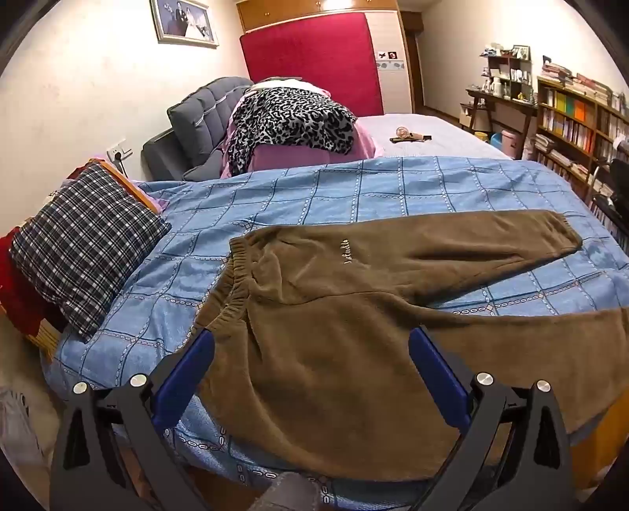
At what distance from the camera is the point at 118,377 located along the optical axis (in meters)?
0.29

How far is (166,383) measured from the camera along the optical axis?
68 millimetres

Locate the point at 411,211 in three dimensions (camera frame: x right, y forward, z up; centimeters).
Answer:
(25.3, 55.9, 12.3)

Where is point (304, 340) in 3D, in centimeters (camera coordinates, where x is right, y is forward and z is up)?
(-0.9, 32.4, -11.1)

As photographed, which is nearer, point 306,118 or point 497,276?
point 497,276

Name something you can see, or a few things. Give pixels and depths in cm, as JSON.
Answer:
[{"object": "brown pants", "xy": [354, 334], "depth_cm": 31.6}, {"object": "blue checked bedspread", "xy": [393, 189], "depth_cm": 63.7}]

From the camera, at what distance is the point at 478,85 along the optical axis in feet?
7.13

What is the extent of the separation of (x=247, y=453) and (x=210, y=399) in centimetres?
8.9

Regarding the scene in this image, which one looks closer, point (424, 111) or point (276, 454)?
point (276, 454)

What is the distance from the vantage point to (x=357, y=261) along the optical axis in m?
0.45

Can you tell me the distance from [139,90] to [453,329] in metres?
1.75

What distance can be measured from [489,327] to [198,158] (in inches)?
61.28

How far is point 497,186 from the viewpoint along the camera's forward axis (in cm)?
55.7

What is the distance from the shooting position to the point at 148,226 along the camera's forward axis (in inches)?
23.47

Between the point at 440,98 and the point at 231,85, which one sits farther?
the point at 440,98

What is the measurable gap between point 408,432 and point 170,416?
0.844 feet

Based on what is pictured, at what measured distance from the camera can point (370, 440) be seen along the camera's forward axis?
0.21m

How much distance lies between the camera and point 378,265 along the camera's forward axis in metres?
0.43
